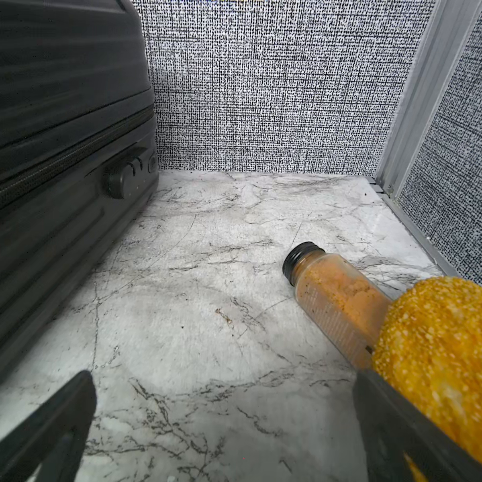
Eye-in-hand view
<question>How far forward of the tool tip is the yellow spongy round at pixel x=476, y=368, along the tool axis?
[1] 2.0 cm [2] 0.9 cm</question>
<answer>1</answer>
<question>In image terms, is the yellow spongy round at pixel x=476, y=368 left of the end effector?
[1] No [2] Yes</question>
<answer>1</answer>
